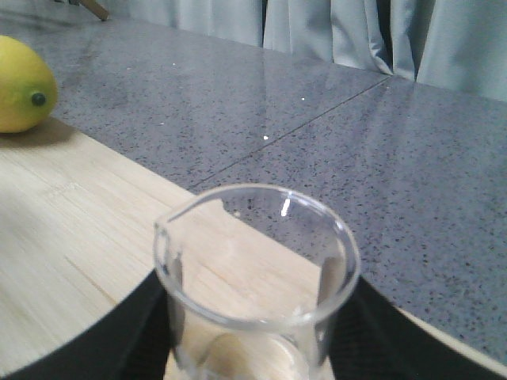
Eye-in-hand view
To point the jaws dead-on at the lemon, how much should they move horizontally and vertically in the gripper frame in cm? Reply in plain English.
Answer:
The lateral and vertical move bringing the gripper in line with the lemon is 13.9 centimeters to the left and 3.7 centimeters up.
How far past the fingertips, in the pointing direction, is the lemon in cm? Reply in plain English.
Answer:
To be level with the lemon, the gripper must still advance 14.9 centimeters.
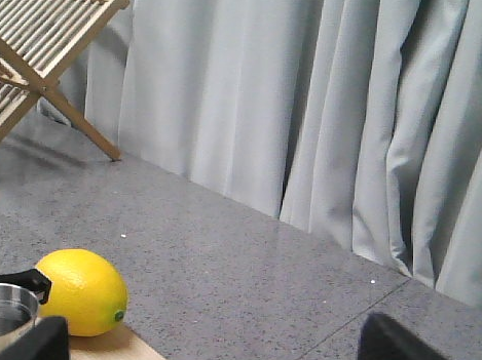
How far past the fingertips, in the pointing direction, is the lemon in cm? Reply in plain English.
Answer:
To be level with the lemon, the gripper must still advance 23.2 centimeters.
